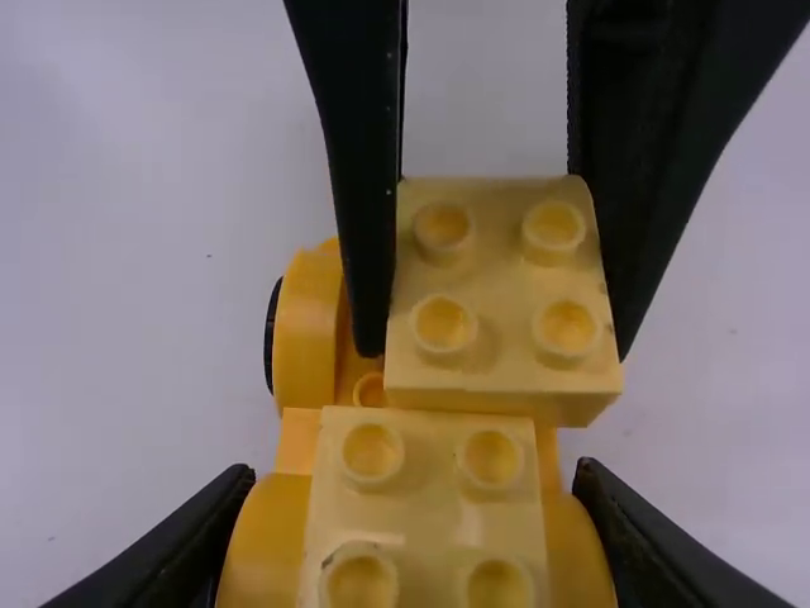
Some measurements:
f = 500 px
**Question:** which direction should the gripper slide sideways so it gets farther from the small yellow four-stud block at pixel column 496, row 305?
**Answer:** left

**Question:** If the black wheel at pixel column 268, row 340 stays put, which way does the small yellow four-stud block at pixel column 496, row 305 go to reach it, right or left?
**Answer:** left

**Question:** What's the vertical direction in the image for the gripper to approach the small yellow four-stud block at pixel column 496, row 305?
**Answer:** up

